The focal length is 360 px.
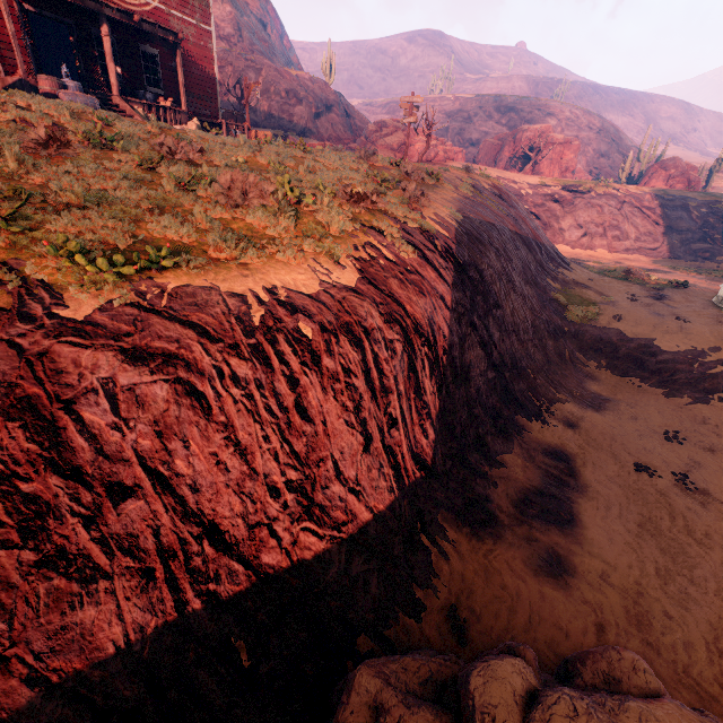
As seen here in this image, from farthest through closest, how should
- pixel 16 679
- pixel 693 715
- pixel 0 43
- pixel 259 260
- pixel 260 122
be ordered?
pixel 260 122
pixel 0 43
pixel 259 260
pixel 693 715
pixel 16 679

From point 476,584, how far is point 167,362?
630cm

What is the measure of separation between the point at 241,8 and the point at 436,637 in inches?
2394

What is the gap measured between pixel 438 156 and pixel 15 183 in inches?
1307

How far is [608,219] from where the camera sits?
30.9m

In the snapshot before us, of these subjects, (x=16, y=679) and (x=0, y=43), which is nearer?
(x=16, y=679)

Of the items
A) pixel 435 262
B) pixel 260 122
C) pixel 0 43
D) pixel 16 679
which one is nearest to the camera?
pixel 16 679

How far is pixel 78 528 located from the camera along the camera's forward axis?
390 cm

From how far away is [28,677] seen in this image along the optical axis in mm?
3529

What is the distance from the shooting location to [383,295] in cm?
740

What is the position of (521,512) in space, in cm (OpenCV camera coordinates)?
(353, 333, 799)

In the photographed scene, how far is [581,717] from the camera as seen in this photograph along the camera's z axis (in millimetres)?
3439

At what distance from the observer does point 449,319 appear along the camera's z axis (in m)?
8.90

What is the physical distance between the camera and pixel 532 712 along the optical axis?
3.50 m

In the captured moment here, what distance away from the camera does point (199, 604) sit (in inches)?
177

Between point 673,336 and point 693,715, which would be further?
point 673,336

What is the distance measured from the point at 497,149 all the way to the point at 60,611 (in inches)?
2113

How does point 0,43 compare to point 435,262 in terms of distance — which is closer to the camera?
point 435,262

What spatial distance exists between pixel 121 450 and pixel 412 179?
15.1 metres

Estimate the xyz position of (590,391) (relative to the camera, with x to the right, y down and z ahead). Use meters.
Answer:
(8.25, 1.08, 13.04)

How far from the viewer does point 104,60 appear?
21.6 metres

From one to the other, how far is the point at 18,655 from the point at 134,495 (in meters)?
1.62

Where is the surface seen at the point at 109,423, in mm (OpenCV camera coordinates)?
(-2930, 715, 4195)
